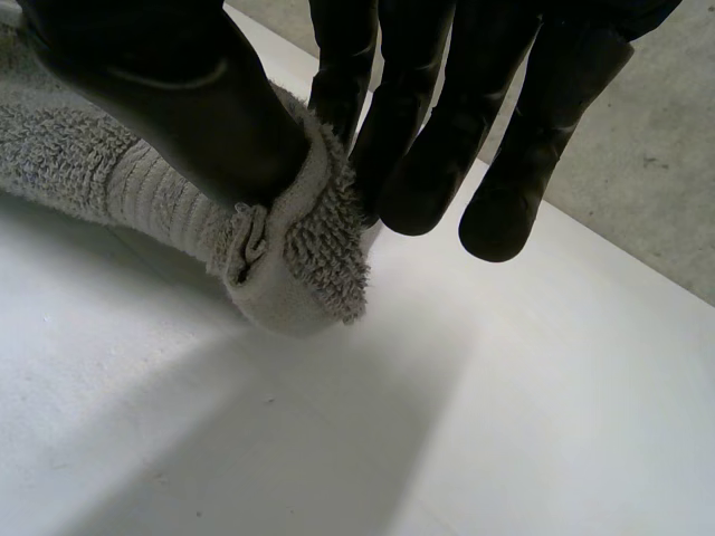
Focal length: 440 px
depth from camera for the spot at pixel 19,467
a: 11.1 cm
b: 17.8 cm
a
Please tell me the depth of the spot at pixel 634,116 as seen from the camera.
a: 144.2 cm
b: 87.6 cm
c: 53.3 cm
d: 32.4 cm
c
Where along the depth axis is the spot at pixel 93,289, counting from the camera?
a: 2.4 cm
b: 16.1 cm
c: 4.5 cm
d: 8.5 cm
b
Give me the range from the camera to the spot at pixel 117,444.
a: 3.2 cm
b: 6.3 cm
c: 12.4 cm
d: 1.6 cm
c
Compare the depth of the spot at pixel 628,116 and the spot at pixel 687,427. Which is farther?
a: the spot at pixel 687,427
b: the spot at pixel 628,116
b
how about the spot at pixel 659,123, is it farther than 36 cm from the camera
a: No
b: Yes
b
